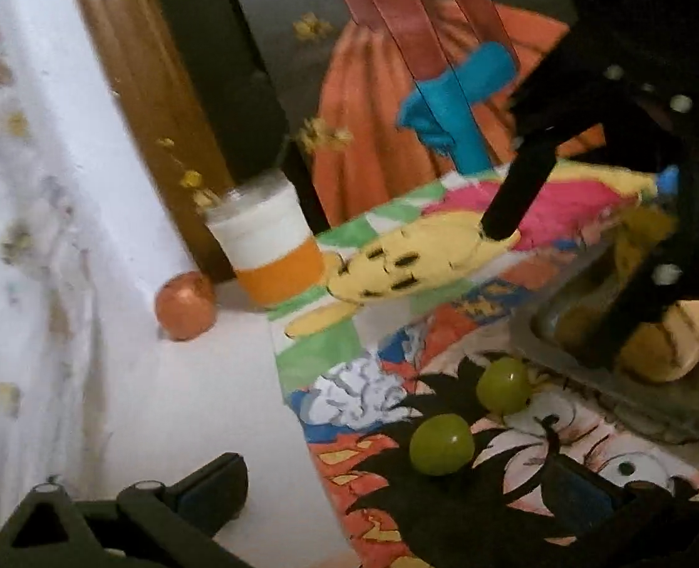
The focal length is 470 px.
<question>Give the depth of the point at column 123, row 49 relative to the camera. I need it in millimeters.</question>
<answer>~395 mm</answer>
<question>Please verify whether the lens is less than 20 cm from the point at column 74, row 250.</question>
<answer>no</answer>
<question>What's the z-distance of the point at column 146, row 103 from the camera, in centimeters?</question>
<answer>~42 cm</answer>
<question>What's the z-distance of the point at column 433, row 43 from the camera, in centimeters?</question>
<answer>~68 cm</answer>
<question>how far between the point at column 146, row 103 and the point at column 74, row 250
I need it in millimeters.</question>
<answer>~210 mm</answer>
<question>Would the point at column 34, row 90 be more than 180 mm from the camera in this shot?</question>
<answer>yes</answer>
